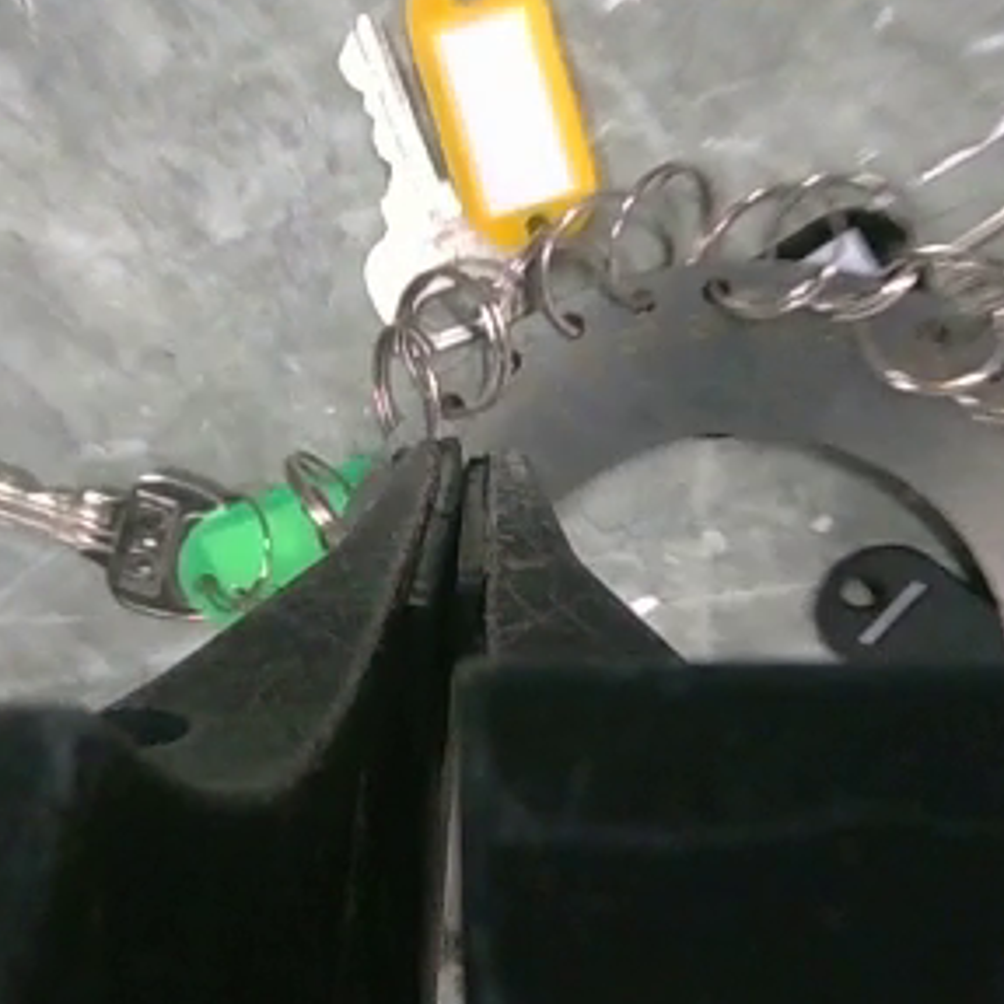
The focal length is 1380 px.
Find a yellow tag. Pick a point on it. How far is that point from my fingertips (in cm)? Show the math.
Where the fingertips would meet: at (494, 460), depth ≈ 14.9 cm
Yellow tag: at (477, 8), depth ≈ 21.3 cm
Ahead = object depth − fingertip depth = 21.3 − 14.9 = 6.4 cm
Right of the fingertips ≈ -0.4 cm
Down from the fingertips ≈ -6.3 cm
Total distance = √(ahead² + right² + down²) = √(6.4² + (-0.4)² + (-6.3)²) = 9.0 cm
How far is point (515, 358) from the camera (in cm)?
22.2
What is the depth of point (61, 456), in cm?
22.9
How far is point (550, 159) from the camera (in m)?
0.214
